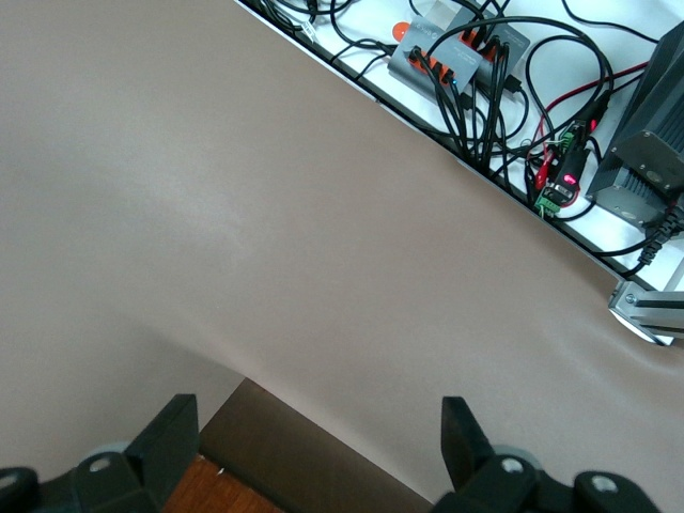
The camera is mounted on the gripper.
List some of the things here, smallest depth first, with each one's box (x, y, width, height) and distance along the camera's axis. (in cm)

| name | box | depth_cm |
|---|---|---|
| aluminum profile bracket | [609, 281, 75, 63] | 45.3 |
| green terminal connector | [558, 130, 17, 24] | 49.7 |
| green terminal connector | [534, 195, 27, 22] | 50.3 |

